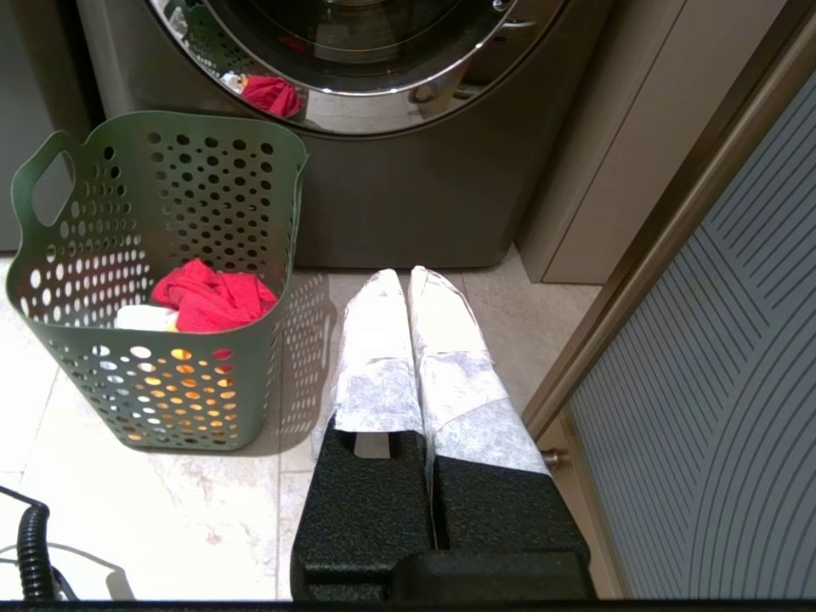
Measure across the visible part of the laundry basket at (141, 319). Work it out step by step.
Physical size ≈ 45.0 cm
Opposite edges: (127, 446), (166, 111)
Apparent size = √((166 - 127)² + (446 - 111)²) = 337 px
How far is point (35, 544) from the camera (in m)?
0.425
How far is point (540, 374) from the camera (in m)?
0.916
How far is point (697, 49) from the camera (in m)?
0.723
